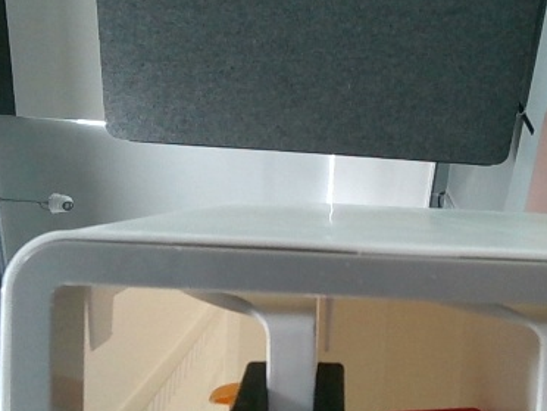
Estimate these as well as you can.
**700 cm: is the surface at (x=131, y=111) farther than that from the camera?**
No.

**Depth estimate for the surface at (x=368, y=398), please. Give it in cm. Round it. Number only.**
26

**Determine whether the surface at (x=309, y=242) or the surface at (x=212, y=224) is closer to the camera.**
surface at (x=309, y=242)

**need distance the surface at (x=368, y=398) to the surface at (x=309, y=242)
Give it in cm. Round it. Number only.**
15

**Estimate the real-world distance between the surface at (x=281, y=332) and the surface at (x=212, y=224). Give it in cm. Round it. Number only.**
6

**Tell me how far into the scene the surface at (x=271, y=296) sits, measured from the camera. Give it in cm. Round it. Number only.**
14

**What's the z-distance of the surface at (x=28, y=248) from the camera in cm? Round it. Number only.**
14

